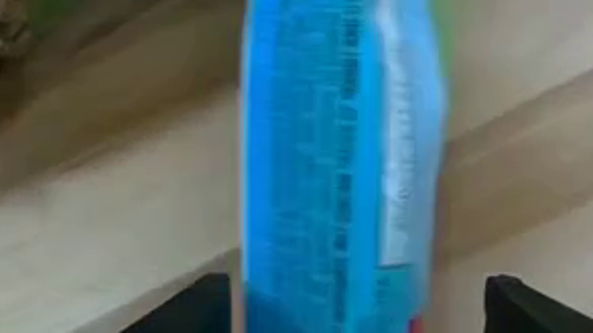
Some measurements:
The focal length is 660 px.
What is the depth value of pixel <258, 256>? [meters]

Somewhere near 0.100 m.

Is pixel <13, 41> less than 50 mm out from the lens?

no

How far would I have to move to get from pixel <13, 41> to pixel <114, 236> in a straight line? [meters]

My estimate is 0.039 m.

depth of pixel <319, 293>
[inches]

3.8 in from the camera.

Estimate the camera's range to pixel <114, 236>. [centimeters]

Its depth is about 11.8 cm.

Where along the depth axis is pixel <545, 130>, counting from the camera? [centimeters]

11.2 cm, roughly.

